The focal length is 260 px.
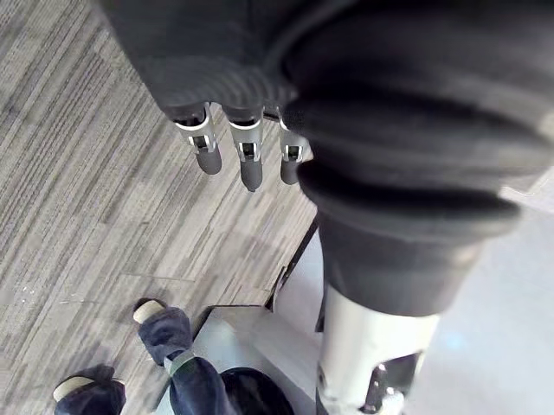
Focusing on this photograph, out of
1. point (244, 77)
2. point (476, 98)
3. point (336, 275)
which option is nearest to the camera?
point (476, 98)

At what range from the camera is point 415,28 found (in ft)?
0.136

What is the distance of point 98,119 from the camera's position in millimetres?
552

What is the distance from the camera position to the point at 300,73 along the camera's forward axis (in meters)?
0.055

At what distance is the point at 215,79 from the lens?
72 millimetres

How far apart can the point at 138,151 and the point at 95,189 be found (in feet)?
0.433

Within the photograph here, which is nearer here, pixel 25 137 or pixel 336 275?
pixel 336 275

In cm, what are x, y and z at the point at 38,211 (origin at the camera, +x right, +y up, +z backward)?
(-52.6, 1.4, -54.5)

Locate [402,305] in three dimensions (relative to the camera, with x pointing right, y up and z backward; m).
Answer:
(0.042, -0.031, -0.093)

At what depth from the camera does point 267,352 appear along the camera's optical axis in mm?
927

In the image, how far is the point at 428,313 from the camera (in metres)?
0.096

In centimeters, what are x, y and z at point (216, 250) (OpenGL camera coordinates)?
(-25.4, -12.1, -95.7)

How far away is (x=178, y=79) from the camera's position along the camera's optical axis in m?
0.075

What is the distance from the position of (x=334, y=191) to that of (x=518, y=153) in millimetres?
37

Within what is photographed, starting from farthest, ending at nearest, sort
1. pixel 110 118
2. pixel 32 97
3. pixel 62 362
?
pixel 62 362 > pixel 110 118 > pixel 32 97

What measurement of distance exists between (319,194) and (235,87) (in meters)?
0.038

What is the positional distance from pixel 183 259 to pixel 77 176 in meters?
0.390

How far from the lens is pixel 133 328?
2.690ft

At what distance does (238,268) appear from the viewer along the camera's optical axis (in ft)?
3.603

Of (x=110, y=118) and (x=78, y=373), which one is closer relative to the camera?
(x=110, y=118)

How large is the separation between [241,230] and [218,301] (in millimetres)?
325

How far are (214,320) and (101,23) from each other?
0.934 m

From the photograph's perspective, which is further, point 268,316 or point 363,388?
point 268,316
